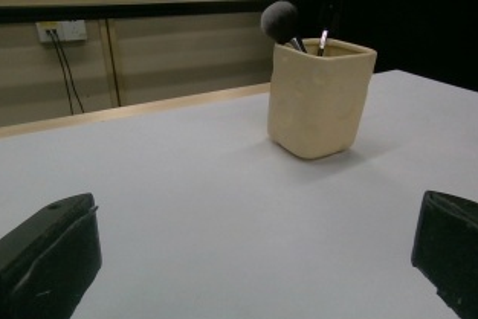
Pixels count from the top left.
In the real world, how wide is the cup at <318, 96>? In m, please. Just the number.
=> 0.095
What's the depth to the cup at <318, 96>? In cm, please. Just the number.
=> 31.3
